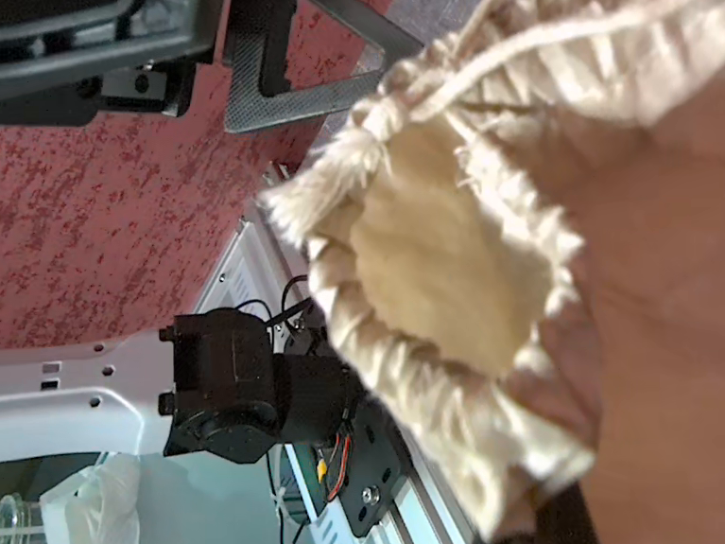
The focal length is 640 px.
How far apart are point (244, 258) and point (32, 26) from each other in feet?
2.205

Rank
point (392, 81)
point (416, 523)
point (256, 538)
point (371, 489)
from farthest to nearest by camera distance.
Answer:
point (256, 538) > point (371, 489) > point (416, 523) > point (392, 81)

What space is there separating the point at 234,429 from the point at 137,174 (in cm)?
36.2

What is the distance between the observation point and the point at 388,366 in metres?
0.086

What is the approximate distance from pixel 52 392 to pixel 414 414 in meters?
0.419

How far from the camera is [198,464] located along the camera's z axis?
0.776m

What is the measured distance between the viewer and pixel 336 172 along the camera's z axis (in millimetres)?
100

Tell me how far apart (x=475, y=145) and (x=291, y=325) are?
56.9 centimetres

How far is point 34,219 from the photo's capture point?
0.747 m

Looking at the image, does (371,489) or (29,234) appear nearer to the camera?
(371,489)

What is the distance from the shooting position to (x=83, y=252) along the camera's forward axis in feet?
2.587

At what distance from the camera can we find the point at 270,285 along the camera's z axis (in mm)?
738

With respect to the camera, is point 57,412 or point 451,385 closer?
point 451,385

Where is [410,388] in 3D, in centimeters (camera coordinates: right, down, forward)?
(0.7, 1.3, 8.3)

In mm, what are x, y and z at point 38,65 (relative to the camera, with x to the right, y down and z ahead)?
(-58, -37, 133)

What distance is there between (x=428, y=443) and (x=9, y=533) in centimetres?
85.0

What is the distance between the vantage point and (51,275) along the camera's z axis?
792 mm

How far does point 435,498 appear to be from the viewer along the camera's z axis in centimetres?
47.9

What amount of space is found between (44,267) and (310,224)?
0.751 metres

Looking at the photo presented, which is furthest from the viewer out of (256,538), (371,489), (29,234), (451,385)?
(29,234)

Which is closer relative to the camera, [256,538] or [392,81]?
[392,81]

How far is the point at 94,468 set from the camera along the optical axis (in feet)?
2.925

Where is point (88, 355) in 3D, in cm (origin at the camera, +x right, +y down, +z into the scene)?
(-16.7, 4.4, 48.4)
